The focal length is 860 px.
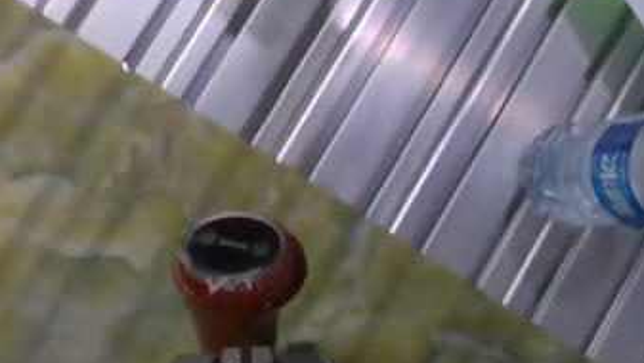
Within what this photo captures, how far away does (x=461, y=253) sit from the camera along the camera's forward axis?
524mm

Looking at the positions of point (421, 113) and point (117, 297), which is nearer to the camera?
point (117, 297)

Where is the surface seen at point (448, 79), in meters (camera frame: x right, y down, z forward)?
(0.076, -0.062, 0.523)

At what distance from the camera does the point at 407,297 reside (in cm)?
51.7

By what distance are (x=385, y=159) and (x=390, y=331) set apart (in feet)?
0.330

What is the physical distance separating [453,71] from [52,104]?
237 millimetres

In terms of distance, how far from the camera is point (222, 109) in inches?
19.60

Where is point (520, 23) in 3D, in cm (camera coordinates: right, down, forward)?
(12.1, -9.6, 53.1)

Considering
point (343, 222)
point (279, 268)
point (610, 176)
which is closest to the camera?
point (279, 268)

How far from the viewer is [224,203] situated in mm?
497

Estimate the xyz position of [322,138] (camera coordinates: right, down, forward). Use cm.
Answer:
(0.0, -2.5, 50.9)

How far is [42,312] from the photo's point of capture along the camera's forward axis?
1.572ft

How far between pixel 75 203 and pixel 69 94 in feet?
0.203

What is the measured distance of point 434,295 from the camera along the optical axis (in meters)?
0.520

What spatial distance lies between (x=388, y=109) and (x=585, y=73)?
0.126m

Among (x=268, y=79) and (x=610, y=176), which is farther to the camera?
(x=268, y=79)

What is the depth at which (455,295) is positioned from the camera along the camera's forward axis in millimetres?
523

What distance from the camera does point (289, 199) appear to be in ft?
1.654

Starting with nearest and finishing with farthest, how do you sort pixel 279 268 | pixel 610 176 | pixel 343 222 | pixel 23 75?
pixel 279 268, pixel 610 176, pixel 23 75, pixel 343 222

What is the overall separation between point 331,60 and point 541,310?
0.195 meters

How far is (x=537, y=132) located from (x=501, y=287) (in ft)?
0.314

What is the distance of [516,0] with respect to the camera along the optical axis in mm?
531

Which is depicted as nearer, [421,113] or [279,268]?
[279,268]
